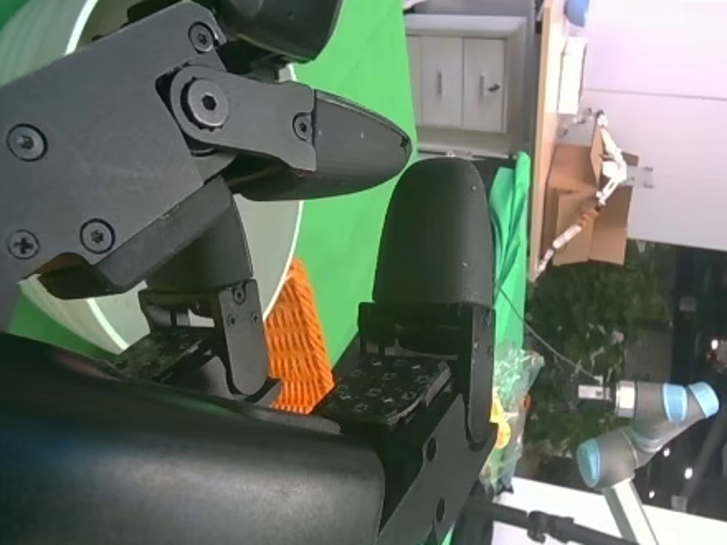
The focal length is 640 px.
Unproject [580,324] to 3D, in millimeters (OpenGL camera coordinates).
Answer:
(1723, -414, -5001)

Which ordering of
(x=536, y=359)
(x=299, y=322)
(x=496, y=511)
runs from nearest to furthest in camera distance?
1. (x=299, y=322)
2. (x=496, y=511)
3. (x=536, y=359)

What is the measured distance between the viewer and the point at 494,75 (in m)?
2.387

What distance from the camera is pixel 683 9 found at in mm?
2347

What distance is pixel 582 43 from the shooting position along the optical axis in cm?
239.8

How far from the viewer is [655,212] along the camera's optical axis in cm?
278.8

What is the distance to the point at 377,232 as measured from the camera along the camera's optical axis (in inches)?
32.37

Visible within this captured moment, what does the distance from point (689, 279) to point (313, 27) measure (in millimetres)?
6067

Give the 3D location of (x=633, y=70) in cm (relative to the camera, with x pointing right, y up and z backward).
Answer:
(106.4, 79.7, -250.9)

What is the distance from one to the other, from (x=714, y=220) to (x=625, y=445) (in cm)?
162.4

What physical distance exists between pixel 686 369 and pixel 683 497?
131.0 cm

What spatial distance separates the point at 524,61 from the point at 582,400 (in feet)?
4.724

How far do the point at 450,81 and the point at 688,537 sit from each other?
176.2 centimetres

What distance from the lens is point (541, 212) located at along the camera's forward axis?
247.9 cm

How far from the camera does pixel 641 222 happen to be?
2832 millimetres

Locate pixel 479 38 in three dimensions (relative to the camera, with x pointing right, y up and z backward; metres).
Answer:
(0.422, 0.842, -2.337)

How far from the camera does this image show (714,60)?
7.843 feet

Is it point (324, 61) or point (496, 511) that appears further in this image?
point (496, 511)

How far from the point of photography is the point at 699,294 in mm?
5668

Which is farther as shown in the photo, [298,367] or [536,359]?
[536,359]

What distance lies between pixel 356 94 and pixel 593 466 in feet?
4.043

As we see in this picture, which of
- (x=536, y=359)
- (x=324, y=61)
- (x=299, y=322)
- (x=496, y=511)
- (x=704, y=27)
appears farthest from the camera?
(x=704, y=27)

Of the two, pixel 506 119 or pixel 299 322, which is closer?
pixel 299 322
